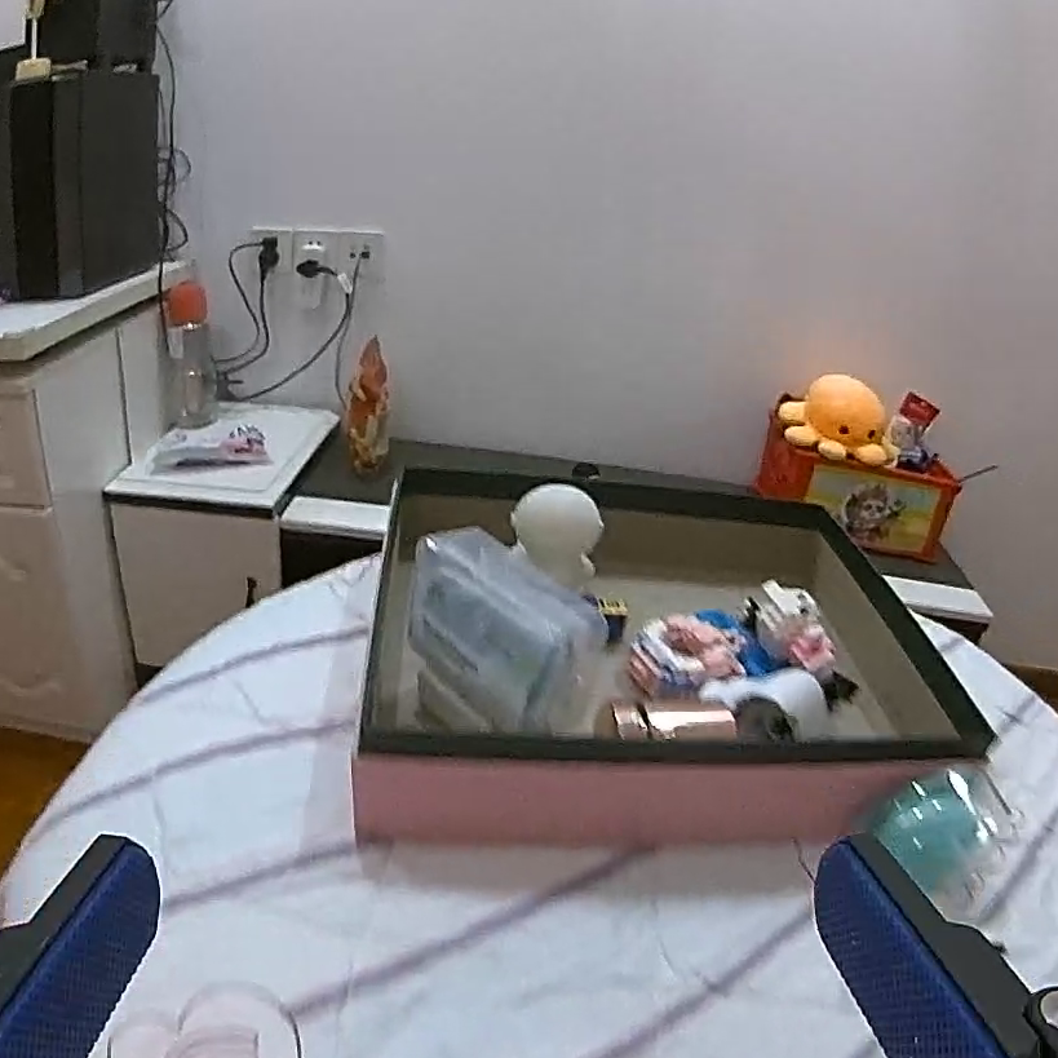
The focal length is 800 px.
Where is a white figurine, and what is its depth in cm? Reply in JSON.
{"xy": [560, 522], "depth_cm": 42.4}
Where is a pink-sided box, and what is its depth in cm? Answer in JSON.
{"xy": [674, 550], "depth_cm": 49.6}
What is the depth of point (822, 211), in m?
1.170
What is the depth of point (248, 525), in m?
1.169
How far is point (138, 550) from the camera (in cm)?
121.3
